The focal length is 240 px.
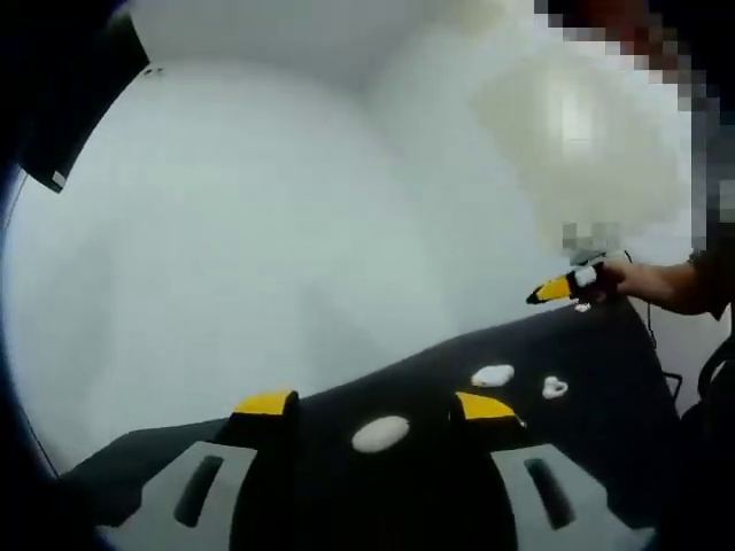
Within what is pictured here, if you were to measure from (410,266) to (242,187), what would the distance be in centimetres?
71.2

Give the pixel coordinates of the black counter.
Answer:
[597, 459]

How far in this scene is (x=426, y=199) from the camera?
107.6 centimetres

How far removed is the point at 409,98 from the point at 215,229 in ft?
3.794

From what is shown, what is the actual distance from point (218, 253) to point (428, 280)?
0.818 meters

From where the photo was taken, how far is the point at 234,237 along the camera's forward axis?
2.020 ft

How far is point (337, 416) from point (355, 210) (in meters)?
0.753

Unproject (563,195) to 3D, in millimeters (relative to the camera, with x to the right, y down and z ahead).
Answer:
(633, -296, 602)

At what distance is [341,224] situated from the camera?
2.824 ft

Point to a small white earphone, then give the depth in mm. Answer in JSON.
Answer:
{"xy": [555, 388], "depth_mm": 181}

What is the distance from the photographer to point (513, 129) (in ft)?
2.242

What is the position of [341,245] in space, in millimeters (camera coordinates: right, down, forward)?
(-118, -132, 831)

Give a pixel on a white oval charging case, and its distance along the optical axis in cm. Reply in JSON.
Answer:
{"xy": [381, 434], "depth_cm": 20.3}

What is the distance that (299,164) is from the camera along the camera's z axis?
0.827m

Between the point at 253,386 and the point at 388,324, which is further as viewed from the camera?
the point at 388,324

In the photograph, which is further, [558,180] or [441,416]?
[558,180]

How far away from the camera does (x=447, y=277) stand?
41.17 inches

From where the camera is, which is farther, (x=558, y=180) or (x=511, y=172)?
(x=511, y=172)

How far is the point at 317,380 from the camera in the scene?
0.635 metres

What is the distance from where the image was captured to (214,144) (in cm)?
63.3
